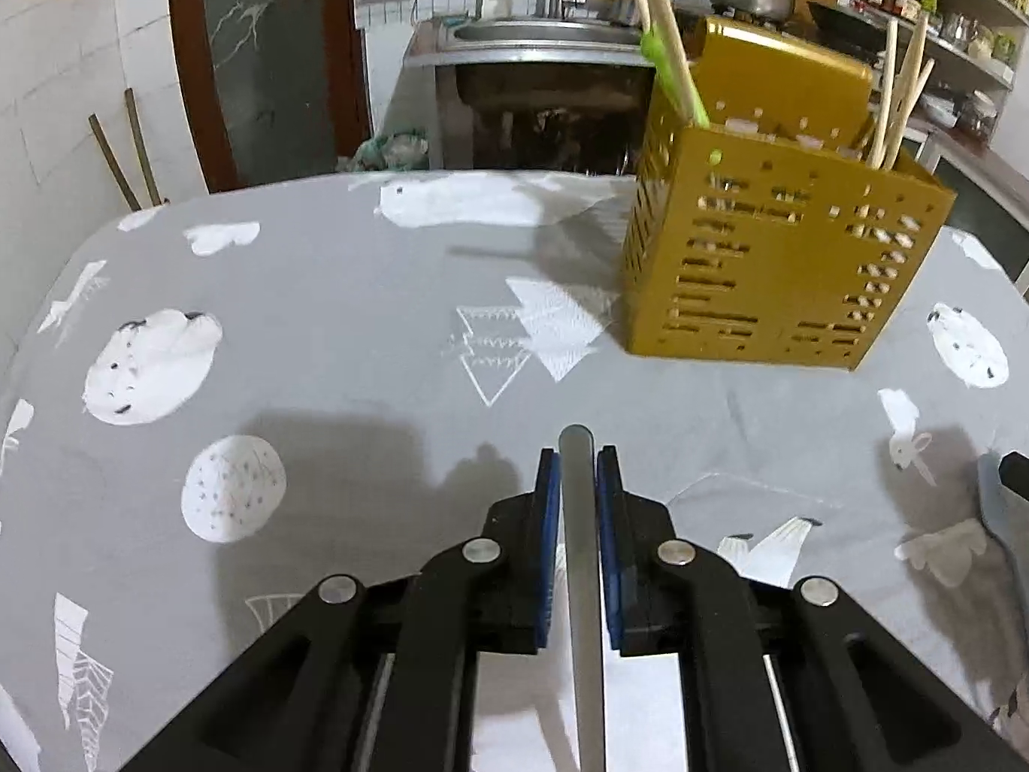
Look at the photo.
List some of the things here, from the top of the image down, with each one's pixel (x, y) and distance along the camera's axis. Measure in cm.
- black frying pan: [836, 25]; 96.6 cm
- metal sink: [445, 41]; 76.7 cm
- gold perforated basket: [742, 246]; 19.5 cm

